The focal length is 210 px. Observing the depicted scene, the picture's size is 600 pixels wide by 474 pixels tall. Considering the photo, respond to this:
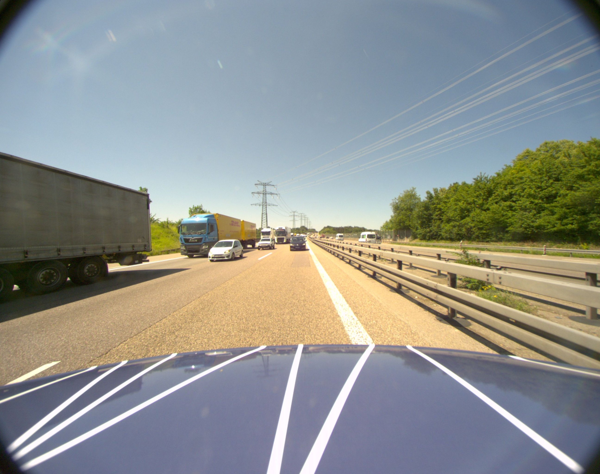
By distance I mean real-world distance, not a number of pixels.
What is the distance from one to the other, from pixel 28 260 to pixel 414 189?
63465mm

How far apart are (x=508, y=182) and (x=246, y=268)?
40.8 meters

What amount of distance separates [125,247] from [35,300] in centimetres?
329

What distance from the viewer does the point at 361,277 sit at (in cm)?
828

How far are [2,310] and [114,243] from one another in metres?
3.63

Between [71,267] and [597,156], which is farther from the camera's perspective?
[597,156]

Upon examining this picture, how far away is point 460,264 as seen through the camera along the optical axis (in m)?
6.13

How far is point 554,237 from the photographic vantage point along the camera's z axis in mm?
25203

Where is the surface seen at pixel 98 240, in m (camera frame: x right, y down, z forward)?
(-7.72, 0.04, 8.02)

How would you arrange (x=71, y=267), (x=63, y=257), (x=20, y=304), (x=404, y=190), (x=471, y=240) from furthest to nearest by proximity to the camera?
(x=404, y=190) > (x=471, y=240) > (x=71, y=267) > (x=63, y=257) > (x=20, y=304)

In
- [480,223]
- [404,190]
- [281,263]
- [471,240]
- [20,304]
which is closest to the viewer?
[20,304]

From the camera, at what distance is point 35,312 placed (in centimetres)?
517

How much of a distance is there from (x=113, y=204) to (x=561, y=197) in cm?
4188

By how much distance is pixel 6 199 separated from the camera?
18.2 ft

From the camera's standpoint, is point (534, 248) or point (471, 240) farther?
point (471, 240)

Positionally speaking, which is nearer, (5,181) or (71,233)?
(5,181)

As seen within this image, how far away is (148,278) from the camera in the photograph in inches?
365

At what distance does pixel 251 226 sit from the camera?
3210cm

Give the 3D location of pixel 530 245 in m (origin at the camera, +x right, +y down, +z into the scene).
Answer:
(29.15, 0.82, 26.74)

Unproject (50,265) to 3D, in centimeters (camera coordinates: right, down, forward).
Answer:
(-780, 82, 656)

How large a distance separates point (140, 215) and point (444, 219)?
160 ft

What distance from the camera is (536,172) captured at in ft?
91.4

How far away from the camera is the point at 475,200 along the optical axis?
116ft
